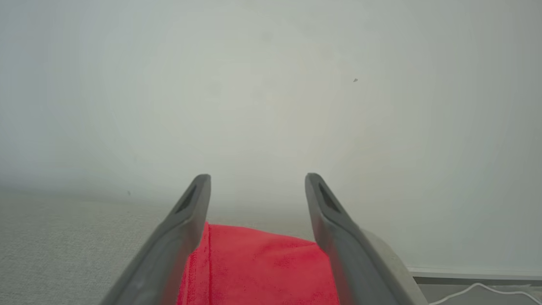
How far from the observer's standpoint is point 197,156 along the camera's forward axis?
42.9 centimetres

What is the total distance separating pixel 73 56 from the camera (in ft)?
1.135

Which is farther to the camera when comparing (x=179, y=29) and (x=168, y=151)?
(x=168, y=151)

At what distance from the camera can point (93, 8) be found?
1.046 feet

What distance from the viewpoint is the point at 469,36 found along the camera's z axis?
35.9cm

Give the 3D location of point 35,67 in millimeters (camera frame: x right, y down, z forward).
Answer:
(-357, -130, 351)

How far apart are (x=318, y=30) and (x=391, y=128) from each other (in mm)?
194

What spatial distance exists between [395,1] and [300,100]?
0.173m

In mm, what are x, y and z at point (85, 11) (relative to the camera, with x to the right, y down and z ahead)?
(-249, -189, 320)

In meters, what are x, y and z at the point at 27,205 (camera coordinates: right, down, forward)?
(-0.272, 0.059, 0.246)

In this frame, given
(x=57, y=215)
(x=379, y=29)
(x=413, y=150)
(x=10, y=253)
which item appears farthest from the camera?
(x=413, y=150)

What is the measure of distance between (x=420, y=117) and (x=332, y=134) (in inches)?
5.49

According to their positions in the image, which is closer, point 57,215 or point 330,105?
point 57,215

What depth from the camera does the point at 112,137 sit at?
1.335 feet

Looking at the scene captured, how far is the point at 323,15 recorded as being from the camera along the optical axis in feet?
1.062

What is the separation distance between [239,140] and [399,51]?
0.891 ft

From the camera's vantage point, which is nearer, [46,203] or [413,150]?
[46,203]

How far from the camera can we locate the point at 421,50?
1.136ft

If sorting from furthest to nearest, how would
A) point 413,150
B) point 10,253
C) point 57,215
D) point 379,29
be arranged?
point 413,150 → point 379,29 → point 57,215 → point 10,253

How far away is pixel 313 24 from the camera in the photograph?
329 mm

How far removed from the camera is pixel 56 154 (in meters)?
0.422

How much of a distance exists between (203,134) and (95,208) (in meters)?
0.192

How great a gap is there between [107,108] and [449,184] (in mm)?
624
